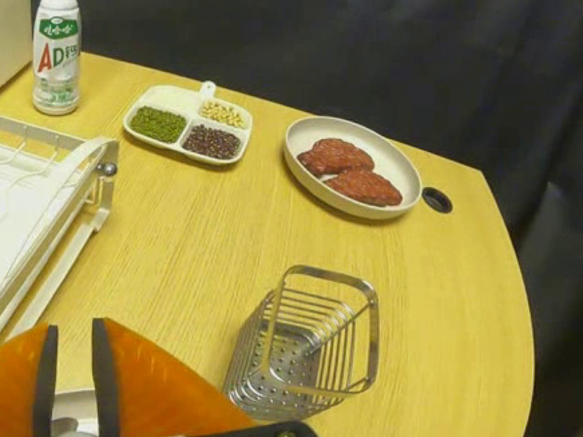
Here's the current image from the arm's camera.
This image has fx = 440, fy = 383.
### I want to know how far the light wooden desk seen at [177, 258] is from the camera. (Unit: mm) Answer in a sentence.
The camera is 384mm from the light wooden desk seen at [177, 258].

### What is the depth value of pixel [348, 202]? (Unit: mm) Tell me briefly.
Roughly 514mm from the viewpoint.

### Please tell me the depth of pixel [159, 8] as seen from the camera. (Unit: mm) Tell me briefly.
Pixel [159, 8] sits about 701mm away.

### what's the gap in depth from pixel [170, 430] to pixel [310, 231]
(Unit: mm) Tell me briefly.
About 400mm further away.

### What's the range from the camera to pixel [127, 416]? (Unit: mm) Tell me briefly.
It's roughly 87mm from the lens.

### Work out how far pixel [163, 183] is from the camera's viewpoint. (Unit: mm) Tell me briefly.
The camera is 458mm from pixel [163, 183].

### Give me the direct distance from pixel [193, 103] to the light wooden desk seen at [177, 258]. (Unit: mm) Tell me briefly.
Best guess: 301mm.

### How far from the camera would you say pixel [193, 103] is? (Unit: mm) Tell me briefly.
That's 582mm.

